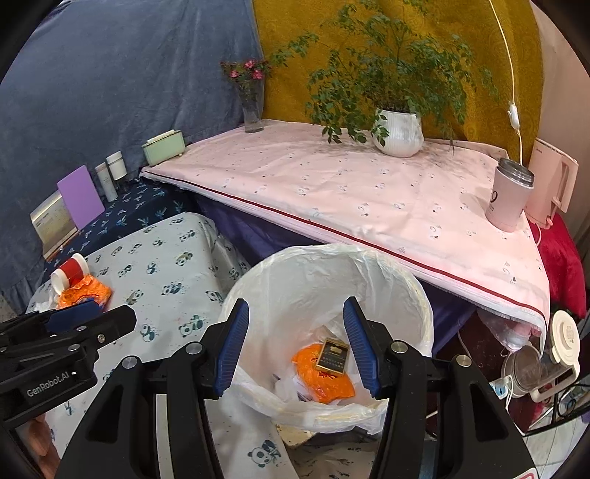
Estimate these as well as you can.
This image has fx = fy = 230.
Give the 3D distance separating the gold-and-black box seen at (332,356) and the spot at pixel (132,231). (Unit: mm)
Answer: It's about 766 mm.
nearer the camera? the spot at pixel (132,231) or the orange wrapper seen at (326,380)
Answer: The orange wrapper seen at (326,380) is the nearer one.
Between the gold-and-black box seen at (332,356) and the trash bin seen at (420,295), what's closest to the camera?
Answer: That's the trash bin.
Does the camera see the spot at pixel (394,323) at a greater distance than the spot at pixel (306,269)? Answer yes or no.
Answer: No
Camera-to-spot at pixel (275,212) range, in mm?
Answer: It's about 409 mm away.
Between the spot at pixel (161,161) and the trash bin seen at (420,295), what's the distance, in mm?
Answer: It's about 1038 mm.
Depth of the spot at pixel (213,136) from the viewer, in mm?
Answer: Roughly 1049 mm.
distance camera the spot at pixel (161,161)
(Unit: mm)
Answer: 824 mm.
